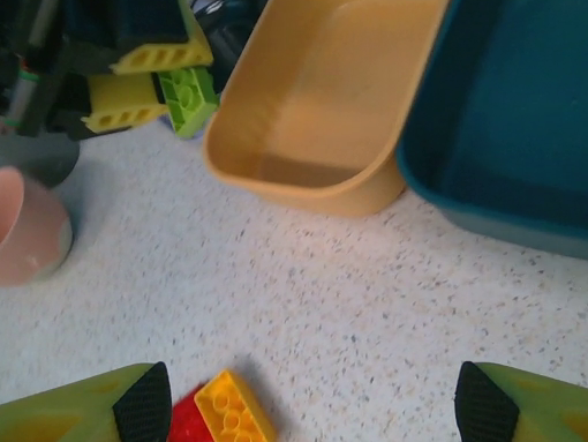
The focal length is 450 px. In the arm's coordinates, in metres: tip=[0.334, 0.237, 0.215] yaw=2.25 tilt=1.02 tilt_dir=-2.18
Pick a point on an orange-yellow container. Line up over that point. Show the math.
Orange-yellow container: pixel (338, 65)
Spot straight below the gripper: (461, 434)
Offset right in the image ≈ -0.057 m
Offset up in the image ≈ 0.305 m
Image right, in the arm's axes = (cos(yaw), sin(yaw)) = (cos(2.25), sin(2.25)) = (-0.628, 0.778)
Image up, in the arm's axes = (-sin(yaw), cos(yaw)) = (-0.778, -0.628)
Move = offset right * image right + offset up * image up = -0.057 * (-0.628, 0.778) + 0.305 * (-0.778, -0.628) = (-0.201, -0.236) m
Goal = tip + move = (0.334, 0.237) + (-0.201, -0.236) = (0.133, 0.001) m
Distance to move = sqrt((-0.201)^2 + (-0.236)^2) = 0.310 m
Lined up before moving (within 0.02 m)? 0.310 >= 0.02, so no
